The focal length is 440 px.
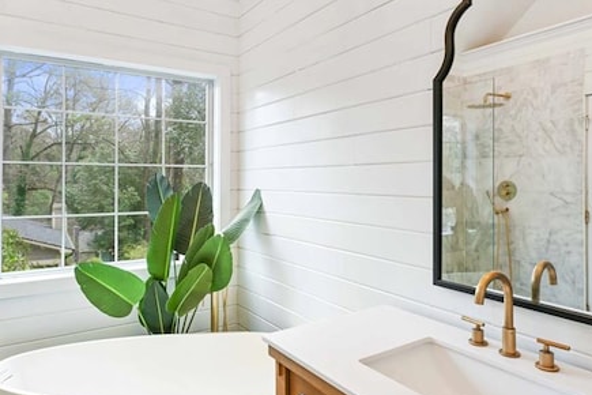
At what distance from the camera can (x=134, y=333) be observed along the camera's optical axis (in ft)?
9.02

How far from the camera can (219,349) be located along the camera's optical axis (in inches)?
96.3

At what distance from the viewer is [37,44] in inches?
93.7

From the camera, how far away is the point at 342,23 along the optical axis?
201cm

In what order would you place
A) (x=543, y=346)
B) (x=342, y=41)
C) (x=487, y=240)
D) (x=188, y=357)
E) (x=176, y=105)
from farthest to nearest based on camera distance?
(x=176, y=105) > (x=188, y=357) > (x=342, y=41) > (x=487, y=240) > (x=543, y=346)

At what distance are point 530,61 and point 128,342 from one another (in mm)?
2255

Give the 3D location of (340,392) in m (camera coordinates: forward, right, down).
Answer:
(1.08, 0.11, 0.48)

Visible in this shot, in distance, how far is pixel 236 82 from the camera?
3.03 meters

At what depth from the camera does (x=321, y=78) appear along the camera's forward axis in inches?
84.9

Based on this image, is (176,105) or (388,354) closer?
(388,354)

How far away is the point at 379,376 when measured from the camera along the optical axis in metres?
1.09

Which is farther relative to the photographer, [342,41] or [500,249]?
[342,41]

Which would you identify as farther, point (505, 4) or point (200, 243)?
point (200, 243)

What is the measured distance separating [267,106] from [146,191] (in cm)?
93

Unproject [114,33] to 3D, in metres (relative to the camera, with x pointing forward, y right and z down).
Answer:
(2.61, -1.09, -0.99)

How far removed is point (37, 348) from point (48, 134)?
1.23m

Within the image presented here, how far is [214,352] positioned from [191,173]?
121 centimetres

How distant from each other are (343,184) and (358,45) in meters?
0.62

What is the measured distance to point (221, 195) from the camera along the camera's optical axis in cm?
298

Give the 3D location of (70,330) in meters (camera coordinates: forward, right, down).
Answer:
(2.54, -1.31, 0.77)

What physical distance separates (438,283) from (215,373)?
144 centimetres

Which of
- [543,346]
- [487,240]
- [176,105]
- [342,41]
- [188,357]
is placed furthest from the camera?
[176,105]

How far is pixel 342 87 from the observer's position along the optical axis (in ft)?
6.61
